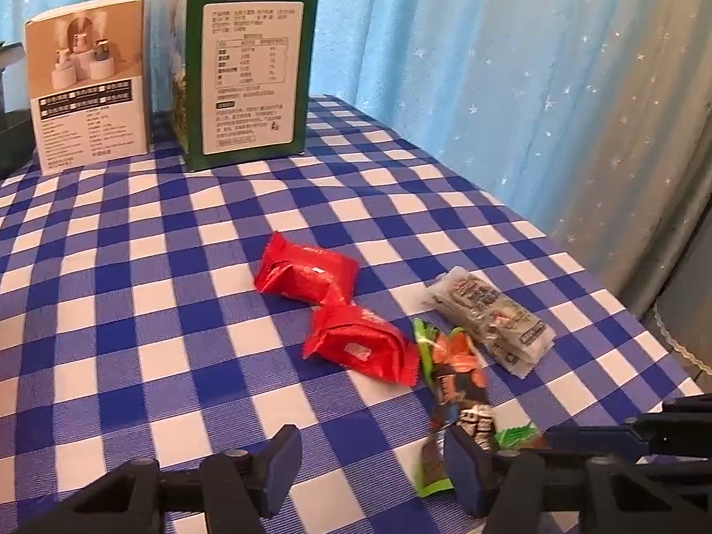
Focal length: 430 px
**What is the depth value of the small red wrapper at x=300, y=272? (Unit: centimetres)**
26

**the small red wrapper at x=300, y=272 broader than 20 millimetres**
yes

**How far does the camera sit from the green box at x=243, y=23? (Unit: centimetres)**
30

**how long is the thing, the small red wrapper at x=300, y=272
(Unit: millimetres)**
60

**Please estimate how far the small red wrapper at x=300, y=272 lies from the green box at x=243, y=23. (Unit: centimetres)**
25

